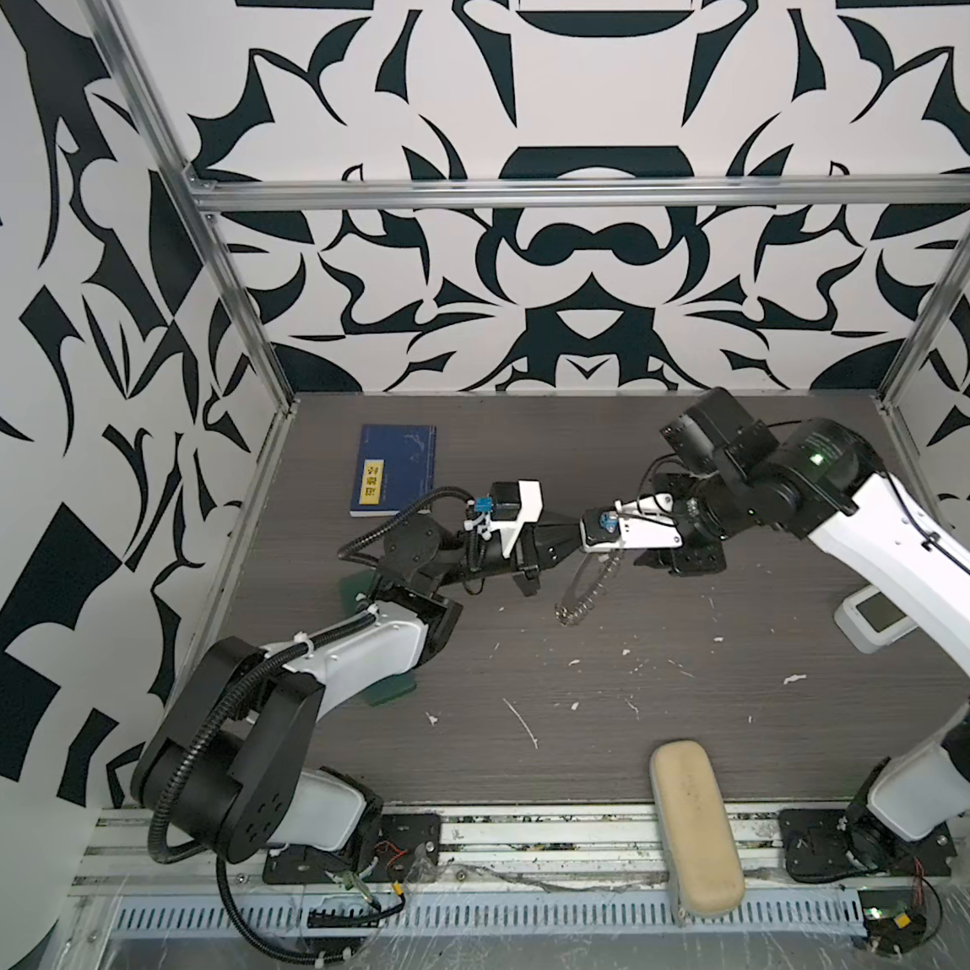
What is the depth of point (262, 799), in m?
0.447
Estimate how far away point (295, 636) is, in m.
0.502
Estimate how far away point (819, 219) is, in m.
1.005
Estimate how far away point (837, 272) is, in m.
1.079
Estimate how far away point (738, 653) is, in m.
0.921
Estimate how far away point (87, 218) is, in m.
0.765
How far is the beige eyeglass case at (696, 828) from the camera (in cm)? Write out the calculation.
Real size ≈ 8.1 cm
Edge pixels: (662, 834), (730, 822)
Size in pixels = sqrt((730 - 662)^2 + (834 - 822)^2) = 69 px
Focal length ≈ 640 px
Depth = focal length * real size / size in pixels = 640 * 8.1 / 69 = 75.1 cm
